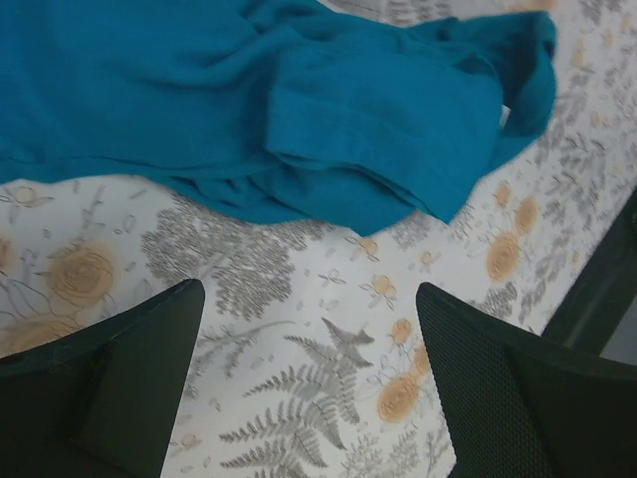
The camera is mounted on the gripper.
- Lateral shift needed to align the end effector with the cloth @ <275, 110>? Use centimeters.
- Just about 1.2 centimeters to the left.
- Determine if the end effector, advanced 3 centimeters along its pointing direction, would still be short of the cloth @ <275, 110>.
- Yes
